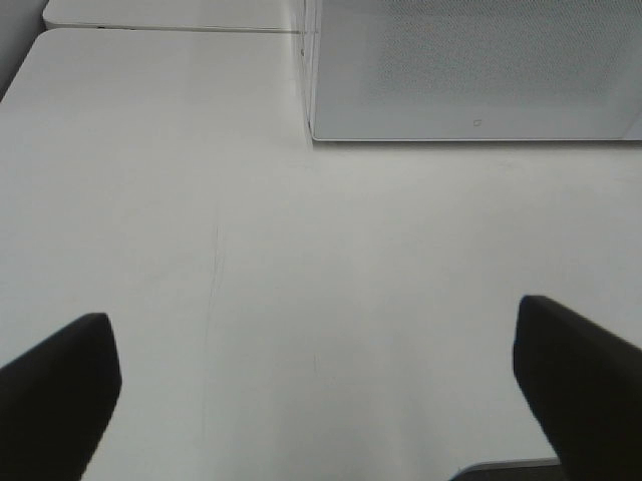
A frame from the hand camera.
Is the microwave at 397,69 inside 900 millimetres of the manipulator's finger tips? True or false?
true
